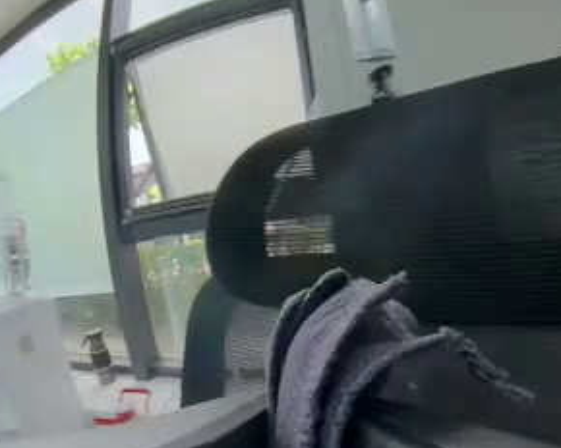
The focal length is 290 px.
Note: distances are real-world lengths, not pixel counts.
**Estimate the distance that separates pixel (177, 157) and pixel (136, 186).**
0.2 meters

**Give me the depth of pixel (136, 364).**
1.2 meters

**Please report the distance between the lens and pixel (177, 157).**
1.3 meters

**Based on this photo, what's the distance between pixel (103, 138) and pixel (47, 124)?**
0.6 meters

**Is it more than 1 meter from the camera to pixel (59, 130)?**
yes

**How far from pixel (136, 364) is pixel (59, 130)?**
1.3 meters

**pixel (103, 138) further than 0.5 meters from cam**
yes

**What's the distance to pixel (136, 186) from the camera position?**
1.3 meters

